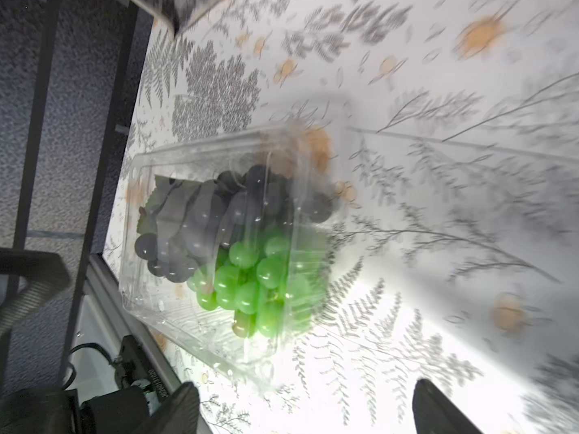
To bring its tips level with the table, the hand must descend 8 centimetres.
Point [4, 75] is 12 centimetres above the table.
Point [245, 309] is 5 centimetres above the table.
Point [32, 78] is 10 centimetres above the table.
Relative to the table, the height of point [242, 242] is 5 centimetres.
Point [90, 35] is 5 centimetres above the table.
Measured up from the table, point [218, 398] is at 0 centimetres.
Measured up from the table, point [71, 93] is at 6 centimetres.
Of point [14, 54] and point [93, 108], point [14, 54] is higher.
